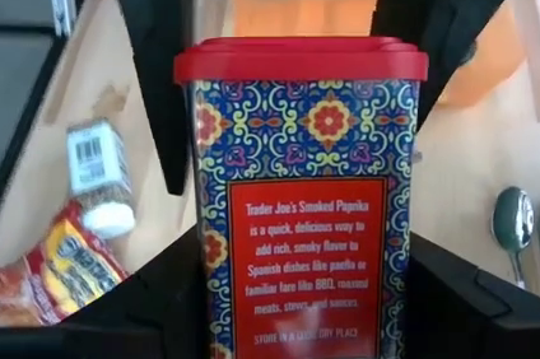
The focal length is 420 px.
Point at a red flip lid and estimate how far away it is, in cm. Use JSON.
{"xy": [227, 59], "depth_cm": 7.0}
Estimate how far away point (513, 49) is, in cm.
40.2
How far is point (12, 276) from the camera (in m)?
0.335
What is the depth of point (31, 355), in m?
0.035
